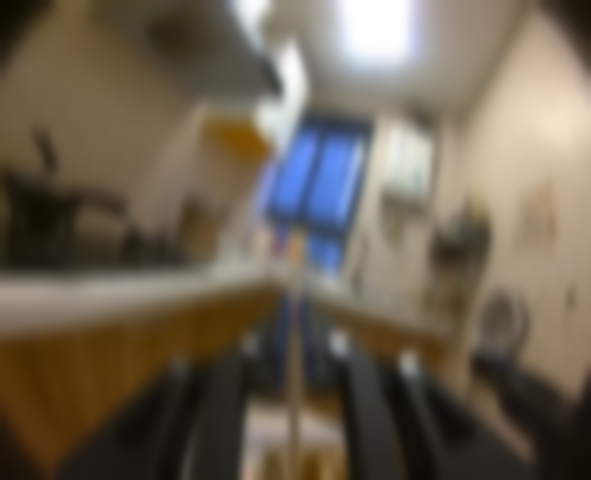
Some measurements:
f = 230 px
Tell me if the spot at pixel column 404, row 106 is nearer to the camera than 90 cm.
No

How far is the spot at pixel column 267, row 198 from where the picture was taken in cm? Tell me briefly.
It's 178.9 cm away.

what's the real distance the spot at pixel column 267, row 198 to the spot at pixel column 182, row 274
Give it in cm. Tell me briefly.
127.0 cm

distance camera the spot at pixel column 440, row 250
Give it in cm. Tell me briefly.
Looks like 114.2 cm.

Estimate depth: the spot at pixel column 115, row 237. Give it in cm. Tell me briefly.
Roughly 69.0 cm from the viewpoint.

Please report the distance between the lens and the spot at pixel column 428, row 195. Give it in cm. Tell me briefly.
Close to 145.8 cm.

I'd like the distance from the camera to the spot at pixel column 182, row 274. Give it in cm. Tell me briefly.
61.0 cm, roughly.

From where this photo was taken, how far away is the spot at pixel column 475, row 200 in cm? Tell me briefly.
Somewhere near 96.5 cm.

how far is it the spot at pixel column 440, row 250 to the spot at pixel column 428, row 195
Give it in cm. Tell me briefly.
The distance is about 53.1 cm.

